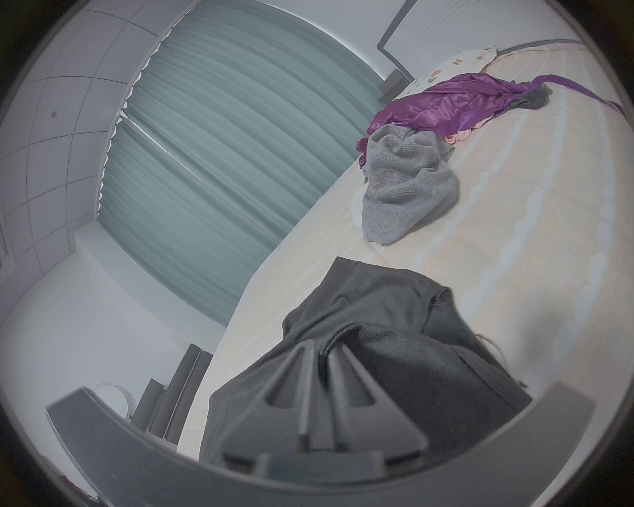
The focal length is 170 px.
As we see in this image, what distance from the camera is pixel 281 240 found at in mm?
1607

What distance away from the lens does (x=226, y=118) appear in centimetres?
108.7

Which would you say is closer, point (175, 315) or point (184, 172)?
point (184, 172)

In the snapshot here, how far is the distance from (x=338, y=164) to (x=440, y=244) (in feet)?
4.511

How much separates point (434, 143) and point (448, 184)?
0.117 m

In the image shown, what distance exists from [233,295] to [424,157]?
220.1cm

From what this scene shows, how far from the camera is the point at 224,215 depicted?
1.494 metres

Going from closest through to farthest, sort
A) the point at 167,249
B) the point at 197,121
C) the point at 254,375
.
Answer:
the point at 254,375
the point at 197,121
the point at 167,249

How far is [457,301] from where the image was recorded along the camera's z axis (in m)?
0.116

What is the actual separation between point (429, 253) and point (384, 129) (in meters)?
0.213

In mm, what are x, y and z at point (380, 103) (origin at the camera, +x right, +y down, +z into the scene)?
(539, -1272, 1109)

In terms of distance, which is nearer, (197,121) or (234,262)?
(197,121)

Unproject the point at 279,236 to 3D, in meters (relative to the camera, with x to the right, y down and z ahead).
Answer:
(-0.353, -0.157, 1.596)

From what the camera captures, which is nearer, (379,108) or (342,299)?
(342,299)

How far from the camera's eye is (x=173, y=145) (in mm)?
1130

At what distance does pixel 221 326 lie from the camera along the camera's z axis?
2133 millimetres

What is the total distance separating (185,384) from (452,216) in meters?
2.433

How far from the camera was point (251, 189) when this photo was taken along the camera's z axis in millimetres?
1397

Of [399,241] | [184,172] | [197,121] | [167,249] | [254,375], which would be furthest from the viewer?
[167,249]

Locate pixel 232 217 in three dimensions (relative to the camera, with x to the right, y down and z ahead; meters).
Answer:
(-0.795, -0.345, 1.505)

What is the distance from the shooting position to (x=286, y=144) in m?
1.240

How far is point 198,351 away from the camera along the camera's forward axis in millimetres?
1661

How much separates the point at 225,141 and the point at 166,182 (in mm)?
771
